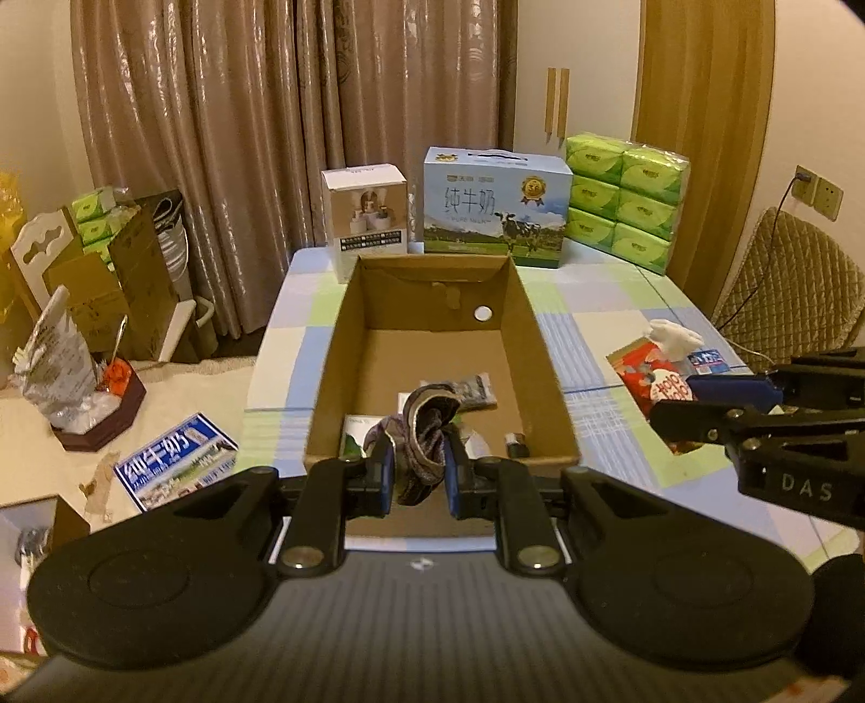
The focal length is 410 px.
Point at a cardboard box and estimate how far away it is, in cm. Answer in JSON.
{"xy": [365, 198], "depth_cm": 63.8}
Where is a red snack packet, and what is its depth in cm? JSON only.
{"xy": [641, 364], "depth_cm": 19.7}
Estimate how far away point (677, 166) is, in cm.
60.8
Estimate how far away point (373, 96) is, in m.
1.323
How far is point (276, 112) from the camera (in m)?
1.291
